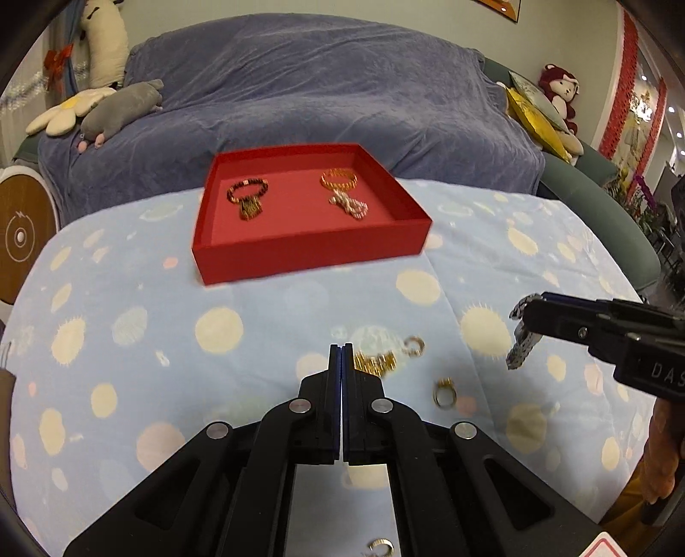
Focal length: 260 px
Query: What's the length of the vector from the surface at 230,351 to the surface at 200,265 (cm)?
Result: Just about 8.3 centimeters.
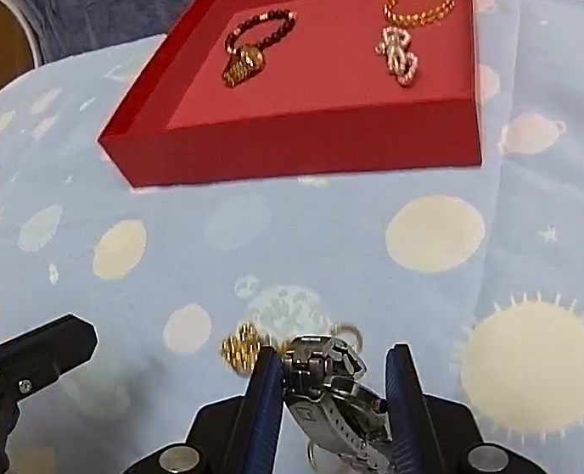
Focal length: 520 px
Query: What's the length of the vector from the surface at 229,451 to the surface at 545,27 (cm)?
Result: Just about 35.4 centimeters.
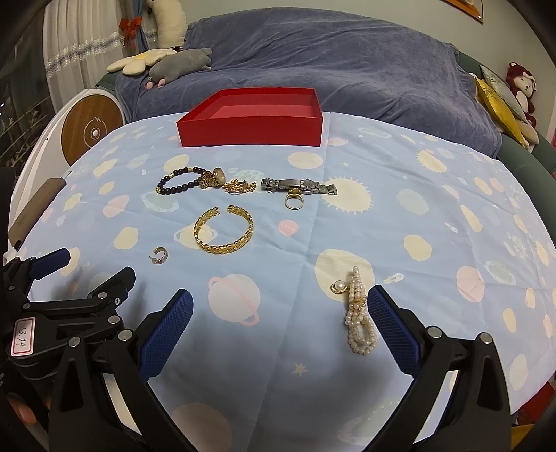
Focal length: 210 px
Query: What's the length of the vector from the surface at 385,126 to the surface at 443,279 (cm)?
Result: Just about 36.7 centimeters.
